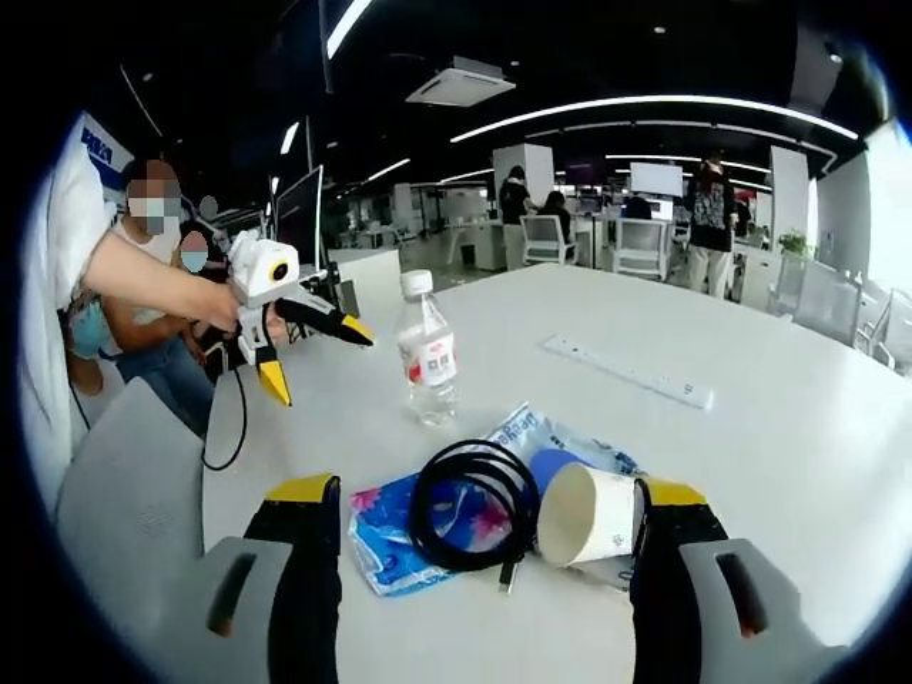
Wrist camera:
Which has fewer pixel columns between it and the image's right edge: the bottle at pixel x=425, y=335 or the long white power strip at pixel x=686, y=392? the long white power strip
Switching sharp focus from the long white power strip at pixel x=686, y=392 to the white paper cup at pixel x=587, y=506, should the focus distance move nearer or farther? nearer
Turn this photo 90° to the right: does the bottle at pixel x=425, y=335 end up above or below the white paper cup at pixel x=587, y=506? above
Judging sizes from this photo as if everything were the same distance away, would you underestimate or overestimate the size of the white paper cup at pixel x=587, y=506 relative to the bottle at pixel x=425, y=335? overestimate
